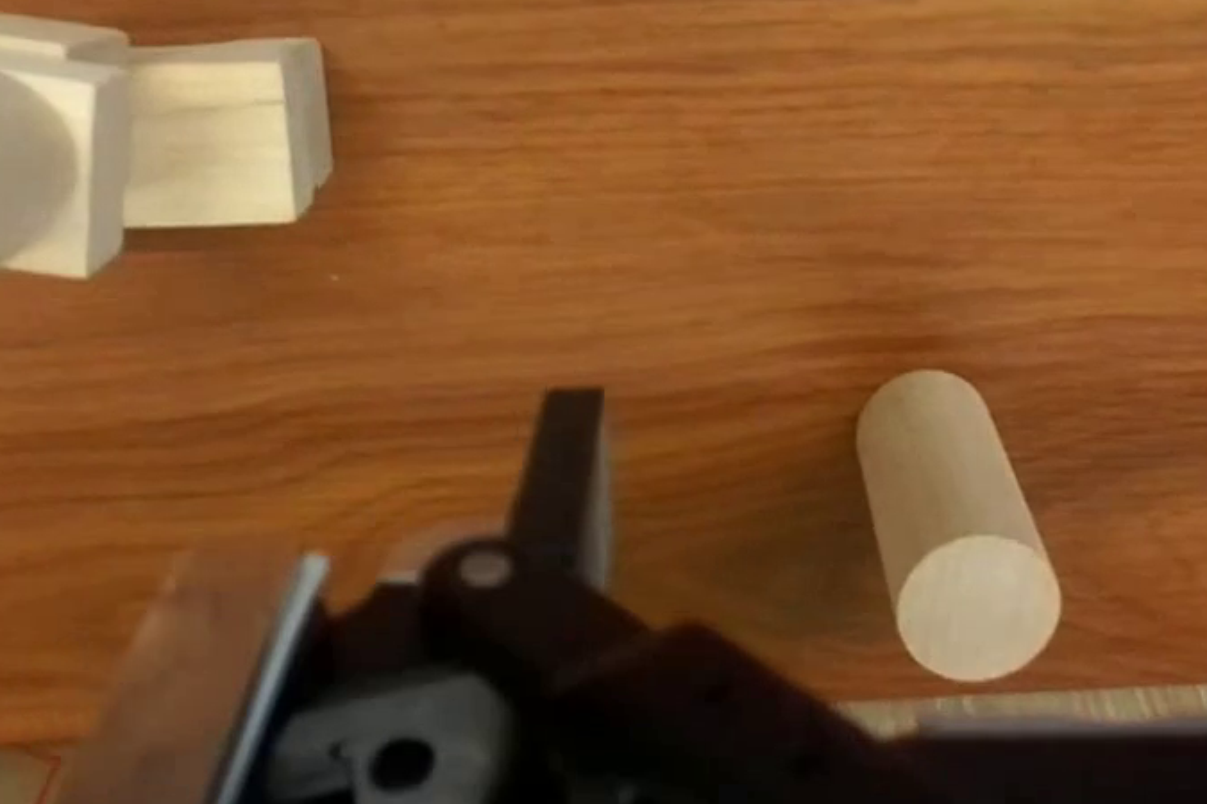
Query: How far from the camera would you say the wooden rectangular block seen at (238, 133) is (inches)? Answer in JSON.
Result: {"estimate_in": 9.1}
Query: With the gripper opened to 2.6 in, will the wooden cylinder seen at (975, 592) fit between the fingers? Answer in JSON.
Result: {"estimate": true}
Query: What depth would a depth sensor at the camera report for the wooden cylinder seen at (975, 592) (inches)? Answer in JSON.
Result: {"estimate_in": 9.8}
